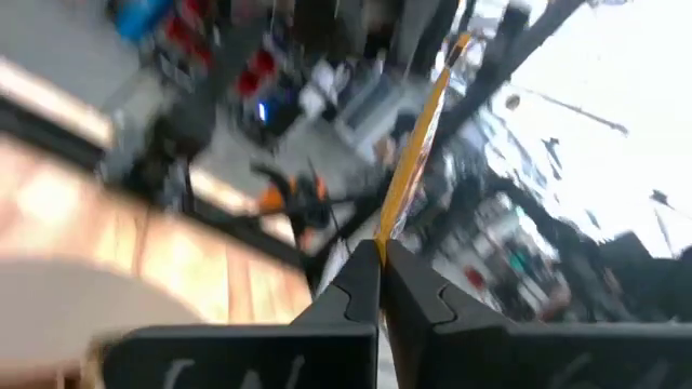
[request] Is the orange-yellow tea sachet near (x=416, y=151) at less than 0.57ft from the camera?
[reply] yep
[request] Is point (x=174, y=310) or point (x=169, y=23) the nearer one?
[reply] point (x=174, y=310)
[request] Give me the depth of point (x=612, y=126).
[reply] 11.1ft
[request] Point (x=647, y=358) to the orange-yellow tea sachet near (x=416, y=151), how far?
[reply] 0.3ft
